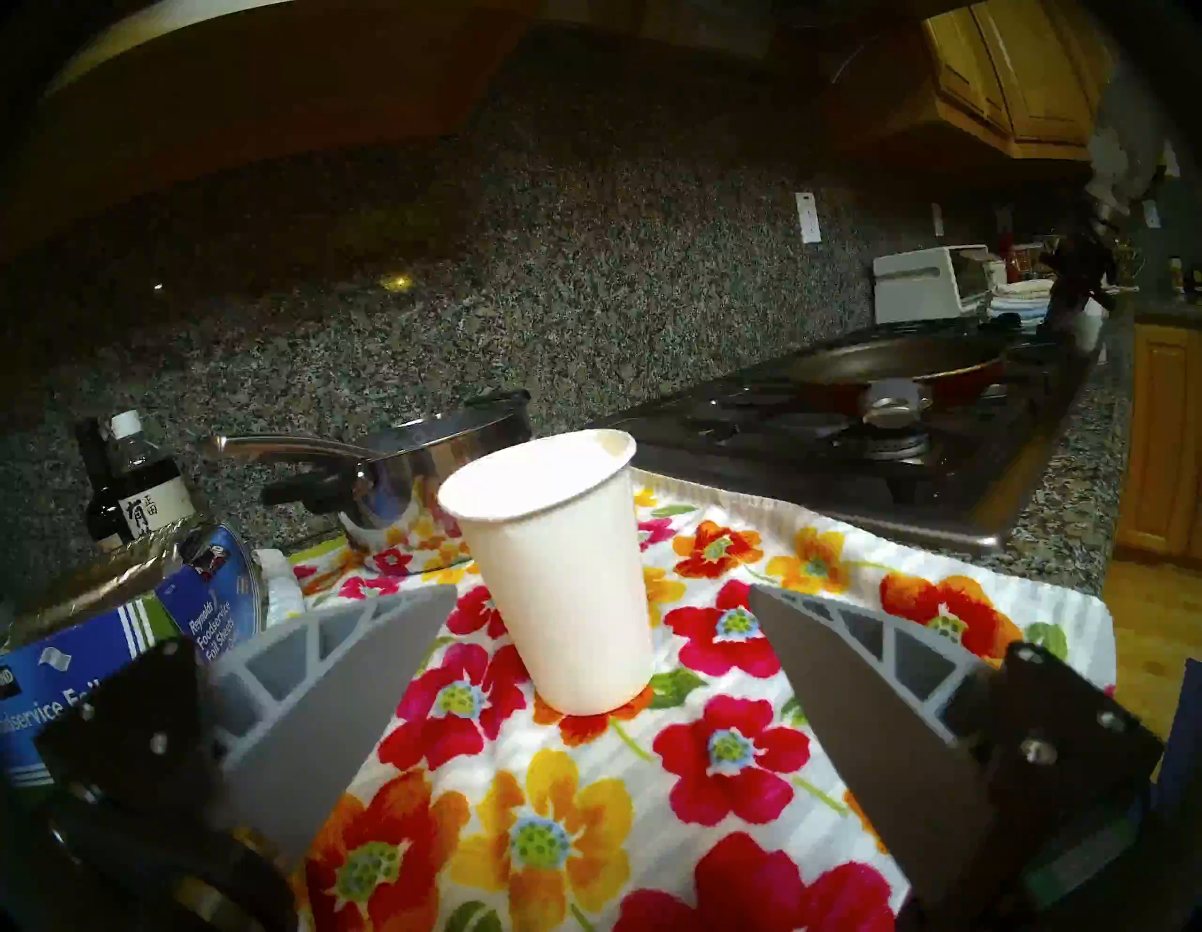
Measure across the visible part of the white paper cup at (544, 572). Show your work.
Real size ≈ 12.2 cm
Edge pixels: (534, 440), (556, 709)
Size in pixels = √((556 - 534)² + (709 - 440)²) = 270 px
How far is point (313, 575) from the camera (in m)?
0.406
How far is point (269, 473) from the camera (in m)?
0.507
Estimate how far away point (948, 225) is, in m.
1.373
